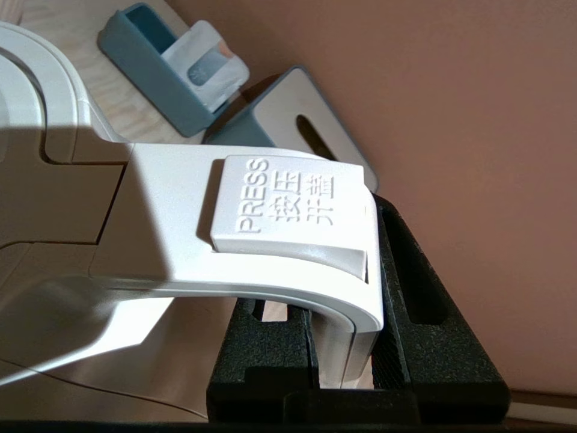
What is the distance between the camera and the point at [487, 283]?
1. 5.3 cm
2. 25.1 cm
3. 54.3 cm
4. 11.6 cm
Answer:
3
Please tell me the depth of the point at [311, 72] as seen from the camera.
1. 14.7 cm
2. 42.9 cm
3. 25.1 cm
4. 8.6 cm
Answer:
2
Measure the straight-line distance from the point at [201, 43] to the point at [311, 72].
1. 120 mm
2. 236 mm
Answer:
1
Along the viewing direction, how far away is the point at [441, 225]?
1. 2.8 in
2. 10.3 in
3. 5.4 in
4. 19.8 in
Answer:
4
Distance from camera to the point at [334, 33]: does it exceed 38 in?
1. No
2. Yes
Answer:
1
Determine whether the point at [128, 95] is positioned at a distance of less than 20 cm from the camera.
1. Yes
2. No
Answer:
2
